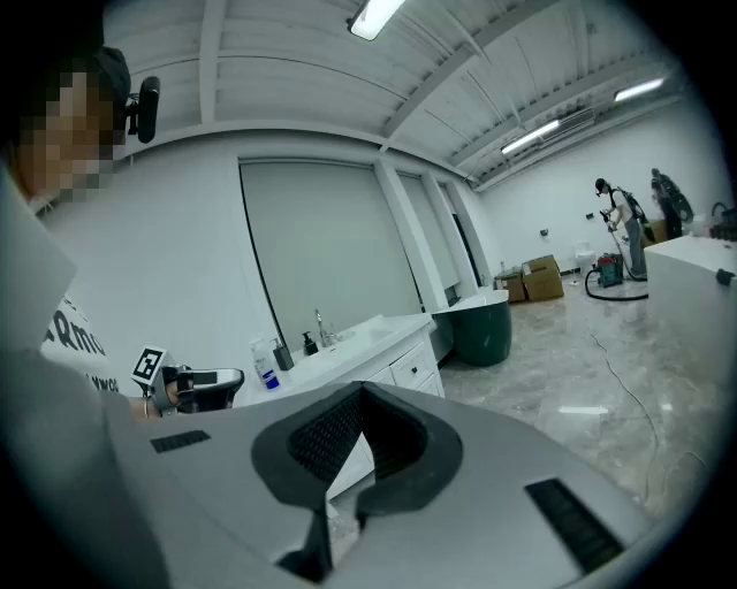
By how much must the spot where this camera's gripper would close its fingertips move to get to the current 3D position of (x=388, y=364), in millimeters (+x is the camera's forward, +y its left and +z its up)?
(726, -119, -283)

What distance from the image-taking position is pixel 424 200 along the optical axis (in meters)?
2.41

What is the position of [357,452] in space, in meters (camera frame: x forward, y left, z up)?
(0.663, 0.040, -0.741)

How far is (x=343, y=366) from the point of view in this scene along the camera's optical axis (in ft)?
2.21

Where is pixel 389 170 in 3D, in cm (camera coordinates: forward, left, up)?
(188.7, -29.6, 157.9)

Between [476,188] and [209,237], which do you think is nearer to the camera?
[209,237]

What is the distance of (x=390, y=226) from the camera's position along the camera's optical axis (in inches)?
77.05

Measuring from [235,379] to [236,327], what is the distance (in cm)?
86.7

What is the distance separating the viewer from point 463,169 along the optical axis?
276.1 cm

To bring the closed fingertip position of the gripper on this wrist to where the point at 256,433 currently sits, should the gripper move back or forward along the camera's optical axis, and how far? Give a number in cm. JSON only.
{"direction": "back", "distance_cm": 6.1}

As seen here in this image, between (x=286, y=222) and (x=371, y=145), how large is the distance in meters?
1.56

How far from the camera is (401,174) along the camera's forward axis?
2247mm

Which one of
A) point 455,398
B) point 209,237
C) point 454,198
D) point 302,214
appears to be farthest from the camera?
point 454,198

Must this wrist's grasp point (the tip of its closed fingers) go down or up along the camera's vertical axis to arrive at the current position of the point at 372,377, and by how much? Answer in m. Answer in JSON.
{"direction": "down", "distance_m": 0.329}

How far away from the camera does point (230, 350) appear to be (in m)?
0.84

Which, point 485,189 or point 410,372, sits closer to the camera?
point 410,372

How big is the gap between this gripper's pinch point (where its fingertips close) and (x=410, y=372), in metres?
0.90

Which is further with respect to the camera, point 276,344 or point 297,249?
point 297,249

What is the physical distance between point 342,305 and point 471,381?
51.71 inches

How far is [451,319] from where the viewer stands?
1329 millimetres

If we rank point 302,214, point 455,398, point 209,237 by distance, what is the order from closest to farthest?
point 209,237 < point 455,398 < point 302,214

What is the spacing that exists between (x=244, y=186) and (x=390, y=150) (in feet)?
6.34

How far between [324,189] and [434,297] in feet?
5.39

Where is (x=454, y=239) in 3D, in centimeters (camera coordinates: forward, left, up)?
(240.9, -133.8, 86.9)

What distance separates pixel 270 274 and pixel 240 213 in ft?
1.60

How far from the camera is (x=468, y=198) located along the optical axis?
2.93 meters

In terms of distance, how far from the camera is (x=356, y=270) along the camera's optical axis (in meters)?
1.61
